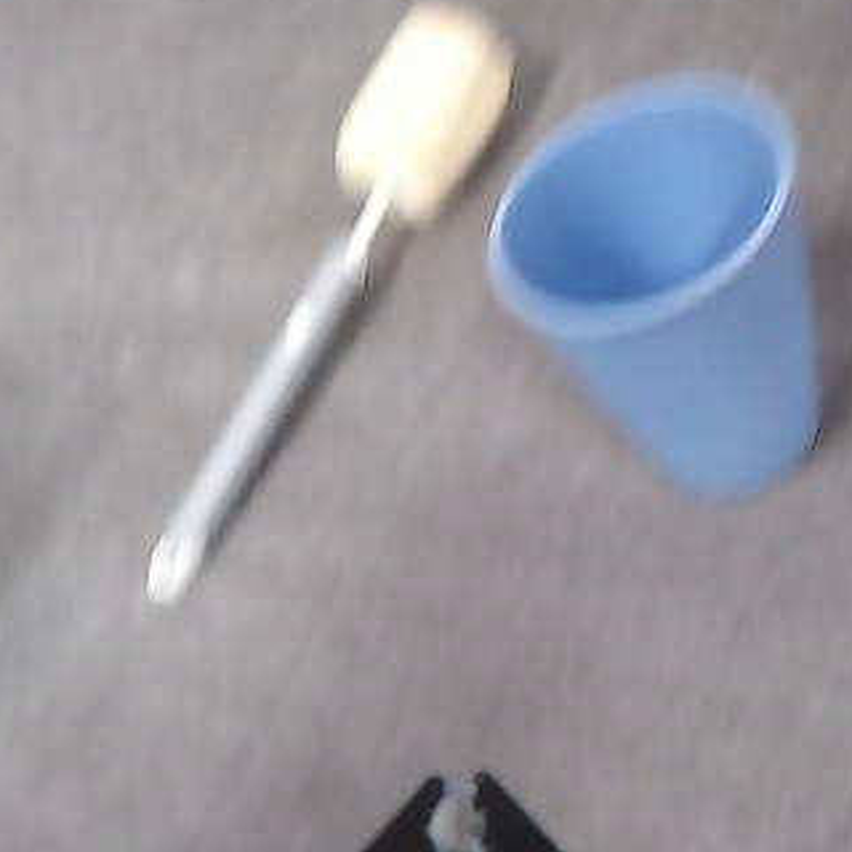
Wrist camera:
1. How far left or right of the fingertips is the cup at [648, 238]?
5.8 centimeters right
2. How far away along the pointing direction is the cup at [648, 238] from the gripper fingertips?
26.3 centimeters
